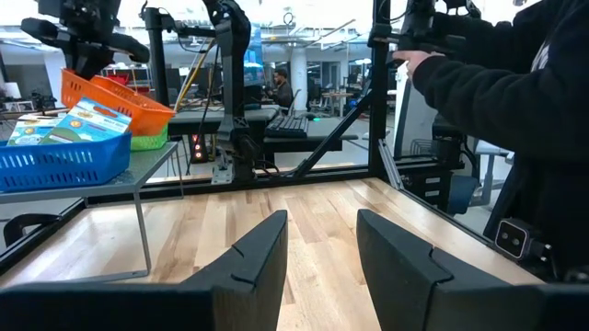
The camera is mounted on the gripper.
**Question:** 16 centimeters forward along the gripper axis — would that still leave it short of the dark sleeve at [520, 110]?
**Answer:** yes

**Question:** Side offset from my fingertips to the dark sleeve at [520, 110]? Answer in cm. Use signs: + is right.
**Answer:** 27.2

